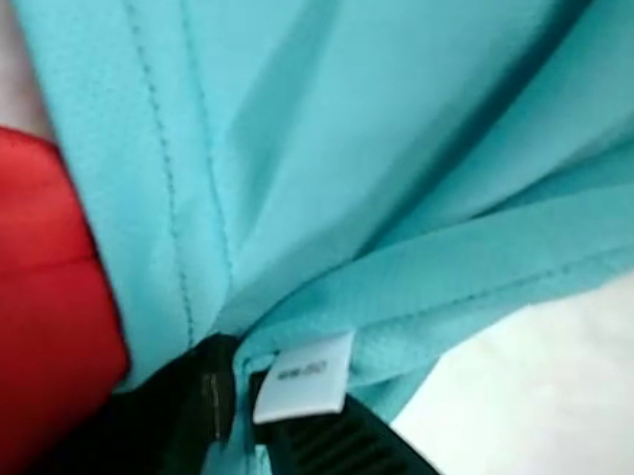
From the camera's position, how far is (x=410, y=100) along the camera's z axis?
112mm

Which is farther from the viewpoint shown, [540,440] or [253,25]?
[540,440]

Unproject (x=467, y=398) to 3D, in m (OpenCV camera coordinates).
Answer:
(0.031, 0.033, 0.135)

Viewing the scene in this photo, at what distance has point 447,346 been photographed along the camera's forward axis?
0.401ft

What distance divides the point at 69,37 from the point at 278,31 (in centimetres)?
3.2

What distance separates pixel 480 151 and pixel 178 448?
0.070 meters

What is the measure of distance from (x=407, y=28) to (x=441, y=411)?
0.076 m

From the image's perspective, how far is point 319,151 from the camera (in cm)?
11.2

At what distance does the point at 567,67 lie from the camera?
10.9cm

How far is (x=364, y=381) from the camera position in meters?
0.120

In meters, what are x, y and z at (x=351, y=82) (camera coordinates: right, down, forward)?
(0.006, -0.025, 0.109)

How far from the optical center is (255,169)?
11.3 centimetres

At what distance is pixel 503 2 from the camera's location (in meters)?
0.108

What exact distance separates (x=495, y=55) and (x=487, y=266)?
3.5 cm

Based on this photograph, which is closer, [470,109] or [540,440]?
[470,109]

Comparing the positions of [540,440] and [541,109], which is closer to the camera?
[541,109]

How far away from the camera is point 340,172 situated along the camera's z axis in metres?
0.115

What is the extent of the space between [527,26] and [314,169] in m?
0.041

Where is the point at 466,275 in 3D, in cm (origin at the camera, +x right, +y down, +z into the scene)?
(2.6, 0.7, 11.5)

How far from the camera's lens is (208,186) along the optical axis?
0.110 meters

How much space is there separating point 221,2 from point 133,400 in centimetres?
6.5
